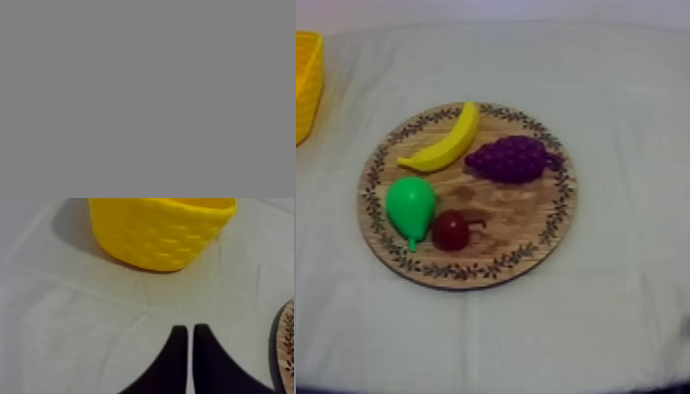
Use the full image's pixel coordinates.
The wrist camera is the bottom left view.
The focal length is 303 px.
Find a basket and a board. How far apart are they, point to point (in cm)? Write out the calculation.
Basket: pixel (158, 239), depth ≈ 35.6 cm
Board: pixel (292, 360), depth ≈ 35.6 cm
Difference in the image plane ≈ 22.4 cm
Depth difference = 35.6 - 35.6 = 0.0 cm
Straight-line distance = sqrt(difference in the image plane^2 + depth difference^2) = sqrt(22.4^2 + 0.0^2) = 22.4 cm
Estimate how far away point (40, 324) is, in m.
0.30
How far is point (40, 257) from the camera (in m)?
0.37
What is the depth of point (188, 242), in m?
0.37
